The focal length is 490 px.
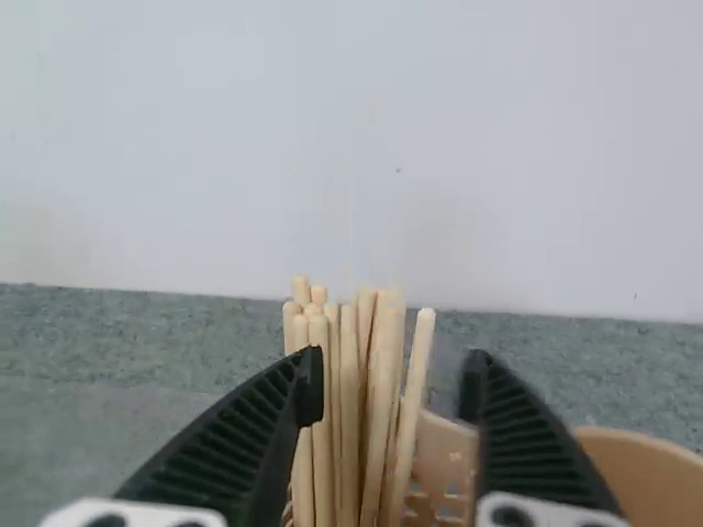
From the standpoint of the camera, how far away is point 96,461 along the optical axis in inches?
11.68

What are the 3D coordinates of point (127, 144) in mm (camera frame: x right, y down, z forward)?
(-160, -82, 339)

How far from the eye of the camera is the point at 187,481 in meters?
0.08

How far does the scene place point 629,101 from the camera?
335mm

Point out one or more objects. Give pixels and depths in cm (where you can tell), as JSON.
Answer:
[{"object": "pale wall", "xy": [352, 132], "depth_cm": 33.9}, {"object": "beige basket", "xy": [439, 490]}]

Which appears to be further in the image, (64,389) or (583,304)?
(583,304)

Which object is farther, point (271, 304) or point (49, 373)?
point (271, 304)

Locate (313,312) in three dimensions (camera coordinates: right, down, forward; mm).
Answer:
(-15, 14, 149)

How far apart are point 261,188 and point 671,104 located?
29.1cm

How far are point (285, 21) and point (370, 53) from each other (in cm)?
5.4

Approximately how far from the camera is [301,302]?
6.12 inches

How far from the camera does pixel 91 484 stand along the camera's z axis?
0.29 metres

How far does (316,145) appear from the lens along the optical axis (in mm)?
345

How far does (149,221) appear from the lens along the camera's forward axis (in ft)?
1.24

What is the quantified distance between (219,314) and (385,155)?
0.19 metres

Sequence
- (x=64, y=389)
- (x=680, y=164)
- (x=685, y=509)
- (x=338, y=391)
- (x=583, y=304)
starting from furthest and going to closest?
(x=583, y=304)
(x=680, y=164)
(x=64, y=389)
(x=338, y=391)
(x=685, y=509)

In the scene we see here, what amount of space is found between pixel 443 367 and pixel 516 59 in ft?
0.73

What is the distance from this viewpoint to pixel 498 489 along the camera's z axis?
0.08 m
